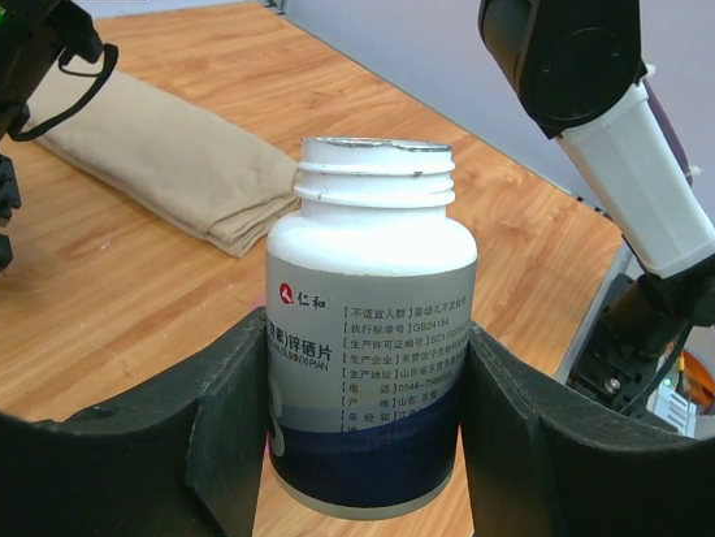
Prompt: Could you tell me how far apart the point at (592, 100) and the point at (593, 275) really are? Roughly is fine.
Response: 14 in.

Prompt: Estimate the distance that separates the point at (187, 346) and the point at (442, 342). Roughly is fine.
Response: 12 in.

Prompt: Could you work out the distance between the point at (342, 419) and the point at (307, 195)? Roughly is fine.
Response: 2 in.

